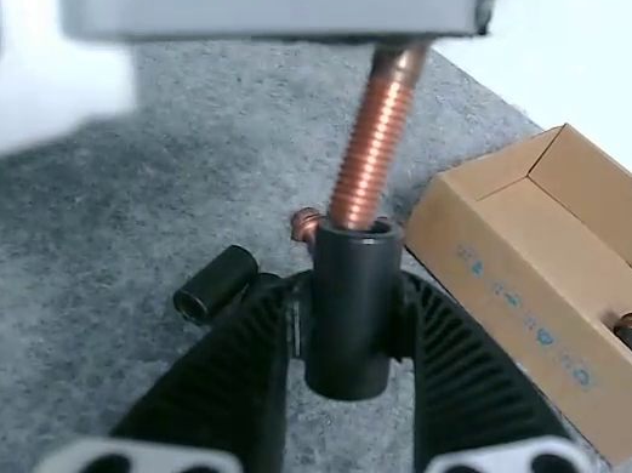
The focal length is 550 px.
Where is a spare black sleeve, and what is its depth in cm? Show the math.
Pixel: (216, 285)
Edge pixels: (184, 316), (248, 251)
Size in pixels = sqrt((248 - 184)**2 + (316 - 251)**2) = 91 px
True size ~ 3.8 cm
Distance from the camera = focal length * true size / size in pixels = 550 * 3.8 / 91 = 23.0 cm
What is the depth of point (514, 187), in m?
0.386
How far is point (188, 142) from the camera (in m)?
0.303
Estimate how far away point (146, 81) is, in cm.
32.8
